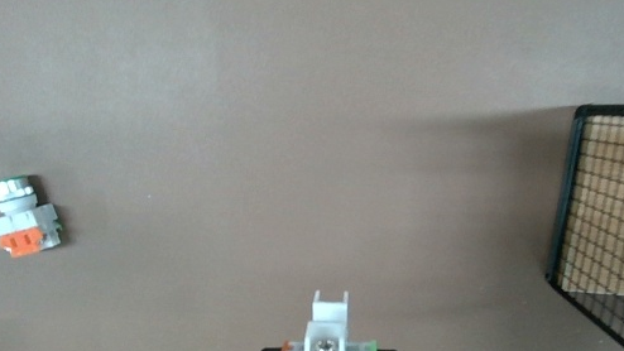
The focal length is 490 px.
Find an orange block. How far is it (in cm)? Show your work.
Position in the image: (22, 243)
Endpoints: (1, 248), (42, 238)
Apparent size = √((42 − 1)² + (248 − 238)²) = 42 px
True size ≈ 3.5 cm
Distance = focal length × true size / apparent size = 490 × 3.5 / 42 = 40.8 cm
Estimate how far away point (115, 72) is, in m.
0.394
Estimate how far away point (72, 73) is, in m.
0.394
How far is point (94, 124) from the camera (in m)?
0.403
